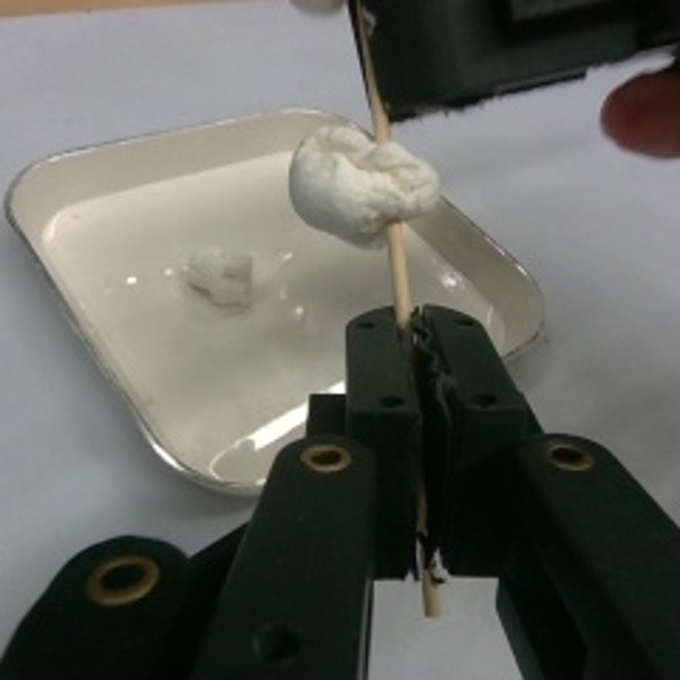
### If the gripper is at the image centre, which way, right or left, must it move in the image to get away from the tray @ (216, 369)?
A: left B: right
B

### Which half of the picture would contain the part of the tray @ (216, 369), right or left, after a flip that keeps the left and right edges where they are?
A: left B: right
A

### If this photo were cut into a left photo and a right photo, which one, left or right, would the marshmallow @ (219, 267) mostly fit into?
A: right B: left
B

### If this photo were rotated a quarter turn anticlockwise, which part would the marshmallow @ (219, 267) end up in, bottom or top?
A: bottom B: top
A

